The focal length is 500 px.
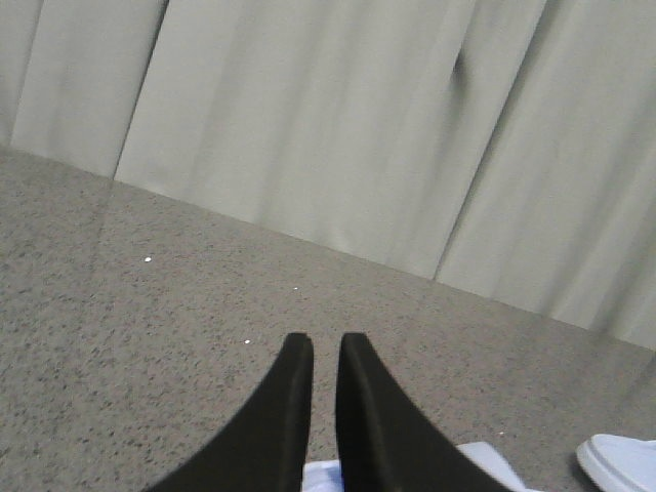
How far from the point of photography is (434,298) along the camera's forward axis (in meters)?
0.63

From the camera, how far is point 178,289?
1.386ft

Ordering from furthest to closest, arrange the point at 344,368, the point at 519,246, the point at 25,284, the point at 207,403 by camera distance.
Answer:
the point at 519,246 > the point at 25,284 > the point at 207,403 > the point at 344,368

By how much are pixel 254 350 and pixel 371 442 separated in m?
0.32

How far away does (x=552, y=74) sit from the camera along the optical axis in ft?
2.02

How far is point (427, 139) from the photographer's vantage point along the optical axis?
643 millimetres

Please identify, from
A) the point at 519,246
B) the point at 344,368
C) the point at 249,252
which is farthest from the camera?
the point at 519,246

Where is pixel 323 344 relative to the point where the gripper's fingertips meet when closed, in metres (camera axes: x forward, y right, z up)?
(0.308, -0.004, -0.067)

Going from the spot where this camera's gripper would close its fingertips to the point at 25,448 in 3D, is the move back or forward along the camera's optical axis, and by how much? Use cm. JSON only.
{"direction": "forward", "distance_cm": 11.9}

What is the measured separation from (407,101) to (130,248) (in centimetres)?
36.2

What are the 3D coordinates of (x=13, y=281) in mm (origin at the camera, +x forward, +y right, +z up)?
(352, -217, -39)

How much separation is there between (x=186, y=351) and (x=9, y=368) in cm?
10.4

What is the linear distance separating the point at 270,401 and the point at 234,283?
1.305 feet

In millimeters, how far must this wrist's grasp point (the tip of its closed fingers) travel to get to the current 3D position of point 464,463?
51

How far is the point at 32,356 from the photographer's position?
0.29 m

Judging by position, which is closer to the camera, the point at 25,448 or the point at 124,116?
the point at 25,448

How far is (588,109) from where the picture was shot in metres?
0.67

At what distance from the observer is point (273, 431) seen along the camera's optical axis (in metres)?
0.07

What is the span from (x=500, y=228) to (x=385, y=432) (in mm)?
648

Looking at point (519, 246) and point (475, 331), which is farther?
point (519, 246)

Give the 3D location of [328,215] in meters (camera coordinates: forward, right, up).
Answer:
(0.661, 0.000, 0.013)

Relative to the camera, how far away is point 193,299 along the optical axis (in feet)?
1.37

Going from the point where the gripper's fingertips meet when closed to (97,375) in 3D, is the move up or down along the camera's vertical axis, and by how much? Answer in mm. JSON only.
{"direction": "down", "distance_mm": 54}

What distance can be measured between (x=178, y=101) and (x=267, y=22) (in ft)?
0.46

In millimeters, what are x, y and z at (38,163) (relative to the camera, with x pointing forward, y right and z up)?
(577, -328, 70)

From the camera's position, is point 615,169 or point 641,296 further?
point 641,296

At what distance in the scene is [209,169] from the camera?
24.71 inches
